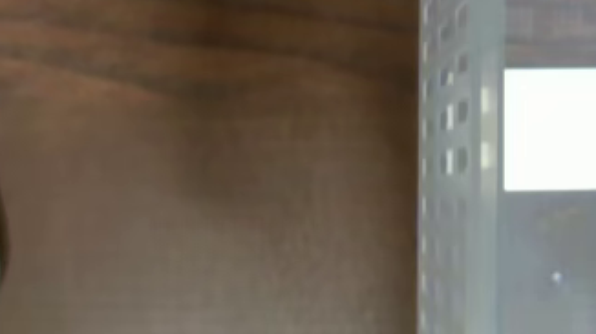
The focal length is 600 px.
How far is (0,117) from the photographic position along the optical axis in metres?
0.212

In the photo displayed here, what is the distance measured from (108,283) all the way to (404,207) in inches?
4.45

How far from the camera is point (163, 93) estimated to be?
218 millimetres

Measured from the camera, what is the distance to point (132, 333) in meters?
0.213

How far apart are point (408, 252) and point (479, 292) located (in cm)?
7.3

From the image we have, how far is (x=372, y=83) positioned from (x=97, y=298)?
0.129 meters

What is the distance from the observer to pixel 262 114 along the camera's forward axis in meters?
0.221

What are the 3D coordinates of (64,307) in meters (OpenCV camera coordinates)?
(-0.086, 0.052, 0.211)

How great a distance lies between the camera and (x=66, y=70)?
0.215 metres

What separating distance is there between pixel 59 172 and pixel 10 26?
0.056 m

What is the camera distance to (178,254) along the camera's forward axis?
0.708ft

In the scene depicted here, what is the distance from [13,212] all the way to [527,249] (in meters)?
0.191

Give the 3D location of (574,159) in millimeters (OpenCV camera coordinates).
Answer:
(104, -3, 229)

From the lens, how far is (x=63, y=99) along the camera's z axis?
21.4cm

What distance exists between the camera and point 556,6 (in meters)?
0.230

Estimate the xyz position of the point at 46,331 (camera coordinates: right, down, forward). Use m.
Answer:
(-0.092, 0.060, 0.210)

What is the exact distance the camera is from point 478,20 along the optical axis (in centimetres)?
15.7

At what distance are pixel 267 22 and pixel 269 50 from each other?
1.0 centimetres
